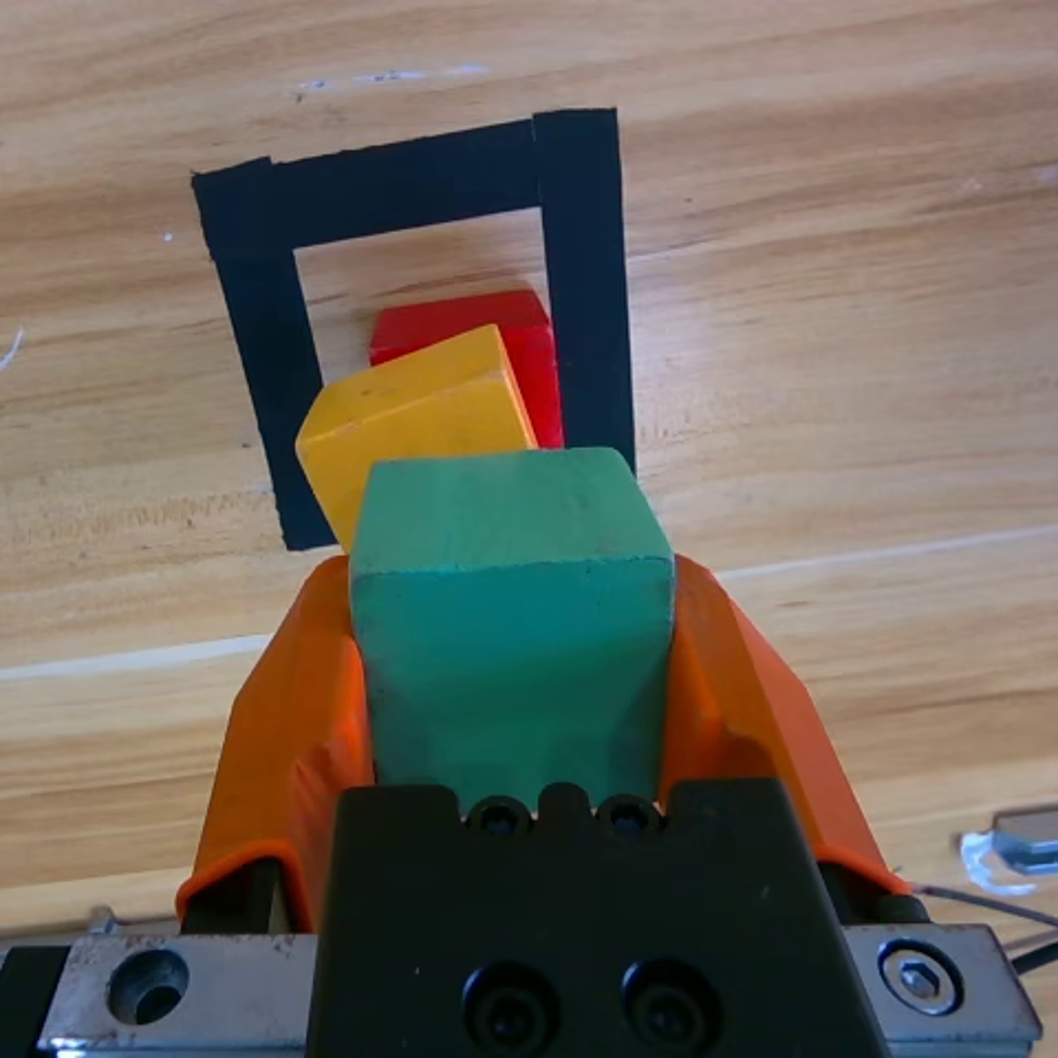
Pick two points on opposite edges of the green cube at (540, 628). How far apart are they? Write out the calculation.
True span ~ 4.3 cm
Opposite edges: (356, 635), (674, 623)
Span in the image = sqrt((674 - 356)**2 + (635 - 623)**2) = 318 px
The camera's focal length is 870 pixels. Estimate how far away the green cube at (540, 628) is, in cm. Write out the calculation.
Distance from the camera = focal length * true span / span in the image = 870 * 4.3 / 318 = 11.8 cm
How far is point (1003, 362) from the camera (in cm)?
23.2
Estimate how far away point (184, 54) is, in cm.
19.7
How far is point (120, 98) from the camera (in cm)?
20.0
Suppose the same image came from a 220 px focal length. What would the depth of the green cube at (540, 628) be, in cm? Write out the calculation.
Distance from the camera = focal length * true span / span in the image = 220 * 4.3 / 318 = 3.0 cm
